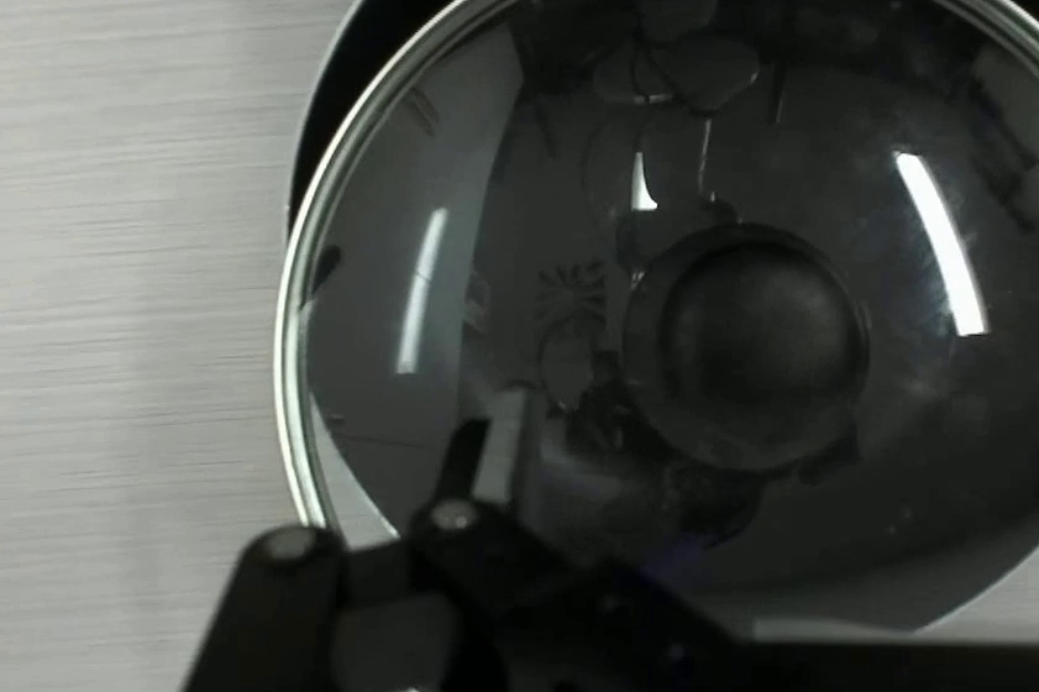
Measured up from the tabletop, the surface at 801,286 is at 0.158 m.
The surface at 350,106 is 0.099 m above the tabletop.
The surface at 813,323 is 0.160 m above the tabletop.
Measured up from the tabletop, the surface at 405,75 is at 0.099 m.
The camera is 0.352 m above the tabletop.
